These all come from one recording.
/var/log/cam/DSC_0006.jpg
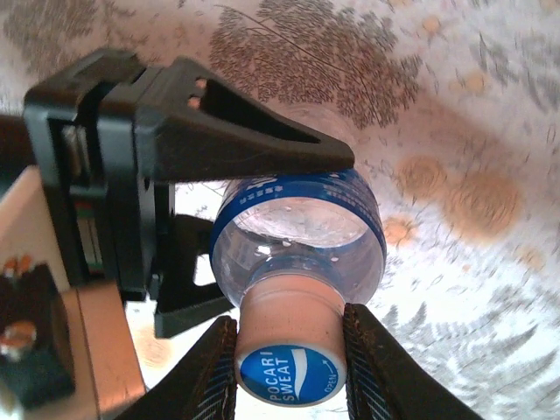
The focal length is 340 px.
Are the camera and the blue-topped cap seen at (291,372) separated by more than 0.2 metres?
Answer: No.
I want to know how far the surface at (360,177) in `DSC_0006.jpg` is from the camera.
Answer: 0.137 metres.
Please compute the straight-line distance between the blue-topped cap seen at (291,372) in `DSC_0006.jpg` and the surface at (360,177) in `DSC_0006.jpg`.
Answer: 0.081 metres.
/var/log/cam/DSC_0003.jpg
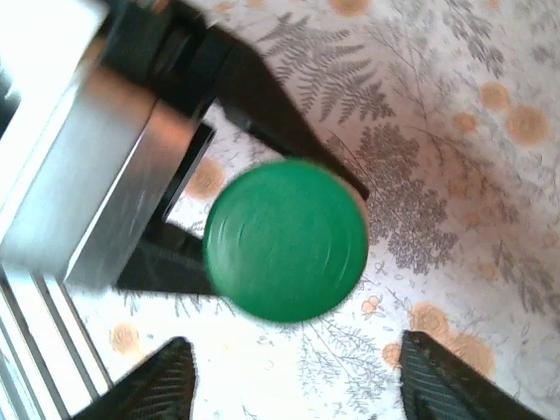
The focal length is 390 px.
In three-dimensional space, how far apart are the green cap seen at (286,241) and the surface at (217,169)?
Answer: 0.294 metres.
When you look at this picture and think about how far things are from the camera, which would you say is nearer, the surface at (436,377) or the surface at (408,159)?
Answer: The surface at (436,377).
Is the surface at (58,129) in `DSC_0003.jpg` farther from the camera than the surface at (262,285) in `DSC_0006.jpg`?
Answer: No.
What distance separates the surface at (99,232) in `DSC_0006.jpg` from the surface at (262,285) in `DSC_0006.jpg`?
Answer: 0.055 metres.
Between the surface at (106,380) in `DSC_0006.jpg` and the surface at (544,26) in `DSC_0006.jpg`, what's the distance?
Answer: 0.279 metres.
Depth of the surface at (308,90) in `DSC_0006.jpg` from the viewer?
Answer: 0.239 metres.
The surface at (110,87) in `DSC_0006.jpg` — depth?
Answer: 0.102 metres.
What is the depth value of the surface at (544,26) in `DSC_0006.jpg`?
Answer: 0.204 metres.
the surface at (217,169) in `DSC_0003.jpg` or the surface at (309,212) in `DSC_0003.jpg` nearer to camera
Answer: The surface at (309,212) in `DSC_0003.jpg`.
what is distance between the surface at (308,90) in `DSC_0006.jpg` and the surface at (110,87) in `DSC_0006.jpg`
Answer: 0.162 metres.
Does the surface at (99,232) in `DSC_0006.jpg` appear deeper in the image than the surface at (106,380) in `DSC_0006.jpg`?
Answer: Yes.
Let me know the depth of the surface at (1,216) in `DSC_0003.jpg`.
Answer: 0.068 metres.
